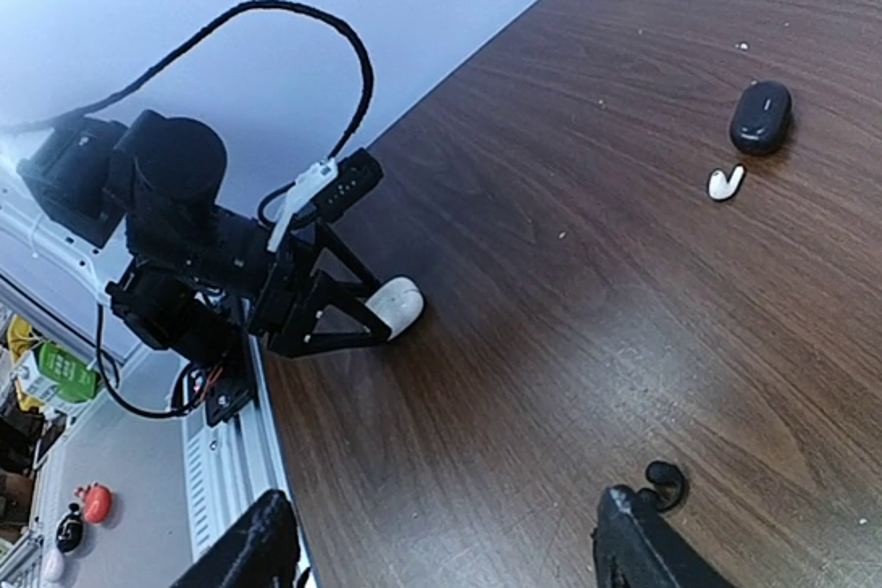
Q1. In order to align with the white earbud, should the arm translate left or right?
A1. right

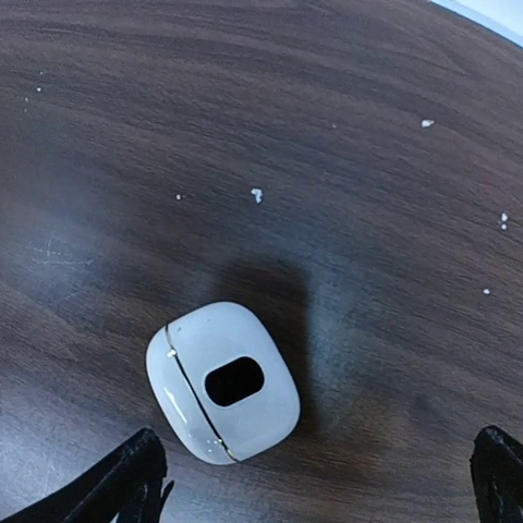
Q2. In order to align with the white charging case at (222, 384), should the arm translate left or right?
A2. left

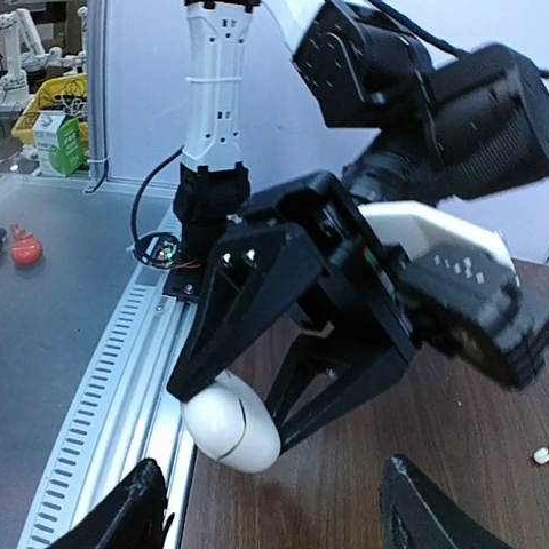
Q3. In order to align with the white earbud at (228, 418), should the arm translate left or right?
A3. left

